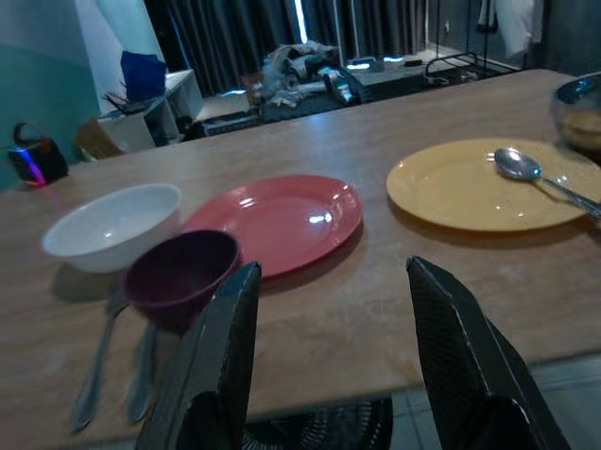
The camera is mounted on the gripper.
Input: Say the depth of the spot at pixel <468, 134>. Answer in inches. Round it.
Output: Roughly 22 inches.
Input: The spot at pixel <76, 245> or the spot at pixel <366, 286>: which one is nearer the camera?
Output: The spot at pixel <366, 286>.
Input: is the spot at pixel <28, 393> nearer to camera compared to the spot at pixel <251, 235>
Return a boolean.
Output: True
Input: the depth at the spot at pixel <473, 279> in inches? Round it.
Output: Roughly 12 inches.
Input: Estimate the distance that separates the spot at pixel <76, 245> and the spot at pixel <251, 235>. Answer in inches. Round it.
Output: Roughly 8 inches.
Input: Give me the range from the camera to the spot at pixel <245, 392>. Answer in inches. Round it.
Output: Roughly 3 inches.
